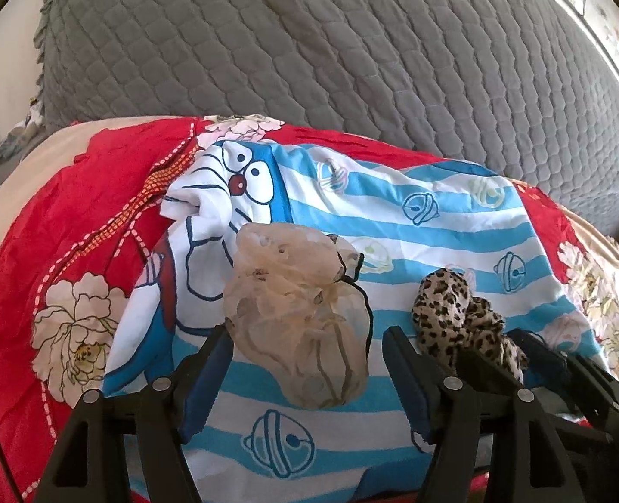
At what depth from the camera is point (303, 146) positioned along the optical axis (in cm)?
22.2

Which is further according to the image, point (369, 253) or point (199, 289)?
point (369, 253)

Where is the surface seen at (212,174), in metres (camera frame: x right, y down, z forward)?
(-0.068, -0.054, 0.173)

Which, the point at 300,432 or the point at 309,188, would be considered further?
the point at 309,188

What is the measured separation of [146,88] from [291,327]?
1.535ft

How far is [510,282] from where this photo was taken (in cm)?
19.4

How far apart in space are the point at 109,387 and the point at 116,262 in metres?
0.10

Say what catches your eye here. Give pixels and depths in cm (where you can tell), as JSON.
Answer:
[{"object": "leopard scrunchie", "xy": [465, 313], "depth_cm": 15.0}, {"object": "blue-and-white striped cartoon cloth", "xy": [421, 223], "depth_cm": 22.5}, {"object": "grey quilted pillow", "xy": [314, 51], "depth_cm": 32.2}, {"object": "red floral bedspread", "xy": [55, 245]}, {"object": "sheer beige scrunchie", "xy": [301, 309], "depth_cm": 10.4}]

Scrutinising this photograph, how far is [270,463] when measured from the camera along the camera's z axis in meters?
0.09

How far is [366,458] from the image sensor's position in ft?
0.34

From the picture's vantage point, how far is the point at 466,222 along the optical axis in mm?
213

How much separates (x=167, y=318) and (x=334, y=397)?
9.1 cm

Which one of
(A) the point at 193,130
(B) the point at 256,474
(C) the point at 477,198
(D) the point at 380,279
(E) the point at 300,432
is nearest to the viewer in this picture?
(B) the point at 256,474

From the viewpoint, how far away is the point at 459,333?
13.5 centimetres

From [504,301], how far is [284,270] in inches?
7.98

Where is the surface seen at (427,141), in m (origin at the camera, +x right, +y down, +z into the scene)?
(0.210, -0.198, 0.415)

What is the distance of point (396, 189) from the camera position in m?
0.22

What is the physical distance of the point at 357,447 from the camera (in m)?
0.11
